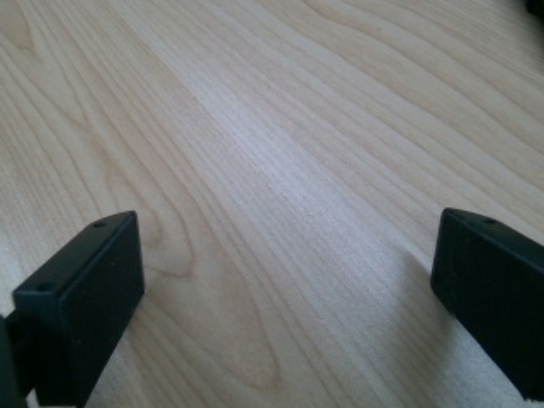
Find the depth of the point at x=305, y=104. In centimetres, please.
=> That's 13.4 cm.
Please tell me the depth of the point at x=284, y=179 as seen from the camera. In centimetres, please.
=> Approximately 11.8 cm.
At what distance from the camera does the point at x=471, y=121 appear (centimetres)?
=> It's 13.3 cm away.
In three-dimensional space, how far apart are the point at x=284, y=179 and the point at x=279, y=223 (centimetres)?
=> 1.6 cm
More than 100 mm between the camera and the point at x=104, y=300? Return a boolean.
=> false
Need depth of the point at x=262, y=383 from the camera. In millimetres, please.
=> That's 90 mm.
